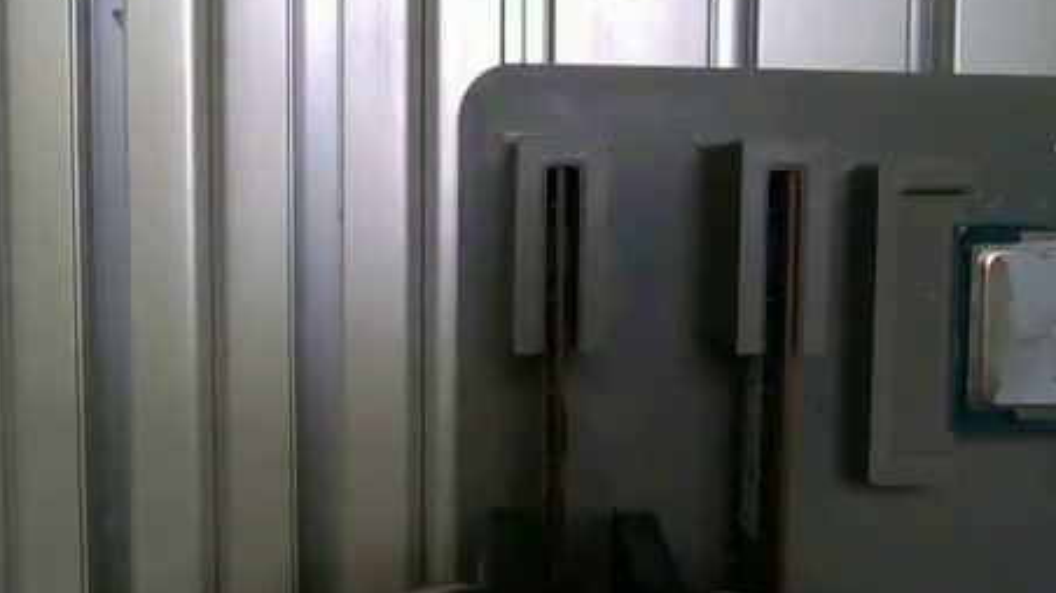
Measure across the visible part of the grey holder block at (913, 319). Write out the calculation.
Actual size ≈ 5.8 cm
Opposite edges: (913, 162), (913, 486)
Size in the image = 486 - 162 = 324 px
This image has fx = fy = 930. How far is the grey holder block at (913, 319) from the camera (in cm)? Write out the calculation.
Depth = focal length * actual size / size in the image = 930 * 5.8 / 324 = 16.6 cm
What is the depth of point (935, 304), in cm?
16.3
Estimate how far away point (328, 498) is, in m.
0.177
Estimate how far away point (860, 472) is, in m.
0.173
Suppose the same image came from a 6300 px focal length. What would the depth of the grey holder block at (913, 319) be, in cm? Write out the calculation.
Depth = focal length * actual size / size in the image = 6300 * 5.8 / 324 = 112.8 cm
